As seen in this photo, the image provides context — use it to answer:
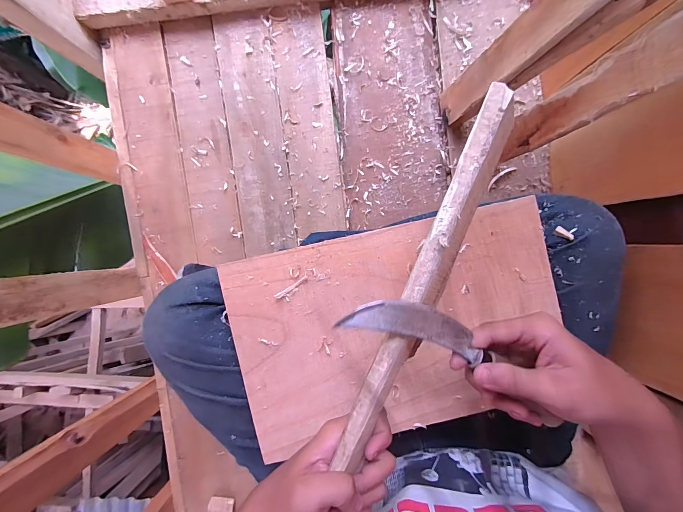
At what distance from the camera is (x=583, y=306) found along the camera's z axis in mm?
362

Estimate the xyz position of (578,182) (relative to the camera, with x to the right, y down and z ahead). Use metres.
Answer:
(0.330, -0.102, 0.470)

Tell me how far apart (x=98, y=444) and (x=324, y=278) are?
42.3 cm

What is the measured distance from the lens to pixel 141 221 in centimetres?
57.7

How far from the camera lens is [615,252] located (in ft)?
1.16

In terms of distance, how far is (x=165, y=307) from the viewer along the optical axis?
0.35 m

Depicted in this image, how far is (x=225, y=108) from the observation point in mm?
565

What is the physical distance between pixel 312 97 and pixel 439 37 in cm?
22.6

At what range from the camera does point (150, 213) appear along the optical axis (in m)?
0.58

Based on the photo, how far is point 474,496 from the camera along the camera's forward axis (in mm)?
326

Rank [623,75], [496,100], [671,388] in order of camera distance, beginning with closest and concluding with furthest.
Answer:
1. [496,100]
2. [623,75]
3. [671,388]

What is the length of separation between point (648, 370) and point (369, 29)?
611 mm

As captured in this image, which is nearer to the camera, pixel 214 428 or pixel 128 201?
pixel 214 428

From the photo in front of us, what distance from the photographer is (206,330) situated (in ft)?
1.16

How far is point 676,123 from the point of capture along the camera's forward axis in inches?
12.85

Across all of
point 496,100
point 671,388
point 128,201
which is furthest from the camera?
point 128,201

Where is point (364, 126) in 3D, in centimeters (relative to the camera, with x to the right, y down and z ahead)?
(3.8, -21.5, 56.1)

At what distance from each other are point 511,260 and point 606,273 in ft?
0.35

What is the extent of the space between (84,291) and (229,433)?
0.29m

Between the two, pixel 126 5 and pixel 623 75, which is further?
pixel 126 5

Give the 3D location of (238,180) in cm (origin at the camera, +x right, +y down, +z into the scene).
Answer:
(-17.4, -12.7, 57.2)

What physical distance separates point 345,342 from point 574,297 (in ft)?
0.82

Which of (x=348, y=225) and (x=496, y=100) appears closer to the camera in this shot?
(x=496, y=100)
